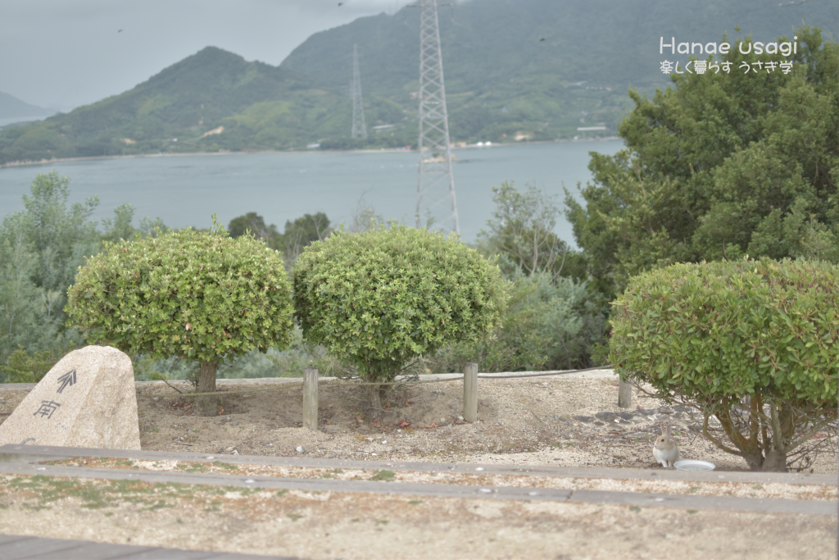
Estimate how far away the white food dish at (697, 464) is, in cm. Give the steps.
Endpoints: (673, 464), (715, 465)
Real size ≈ 32.1 cm
Apparent size = √((715 − 673)² + (465 − 464)²) = 42 px
Focal length ≈ 620 px
Distance = focal length × real size / apparent size = 620 × 32.1 / 42 = 473.9 cm
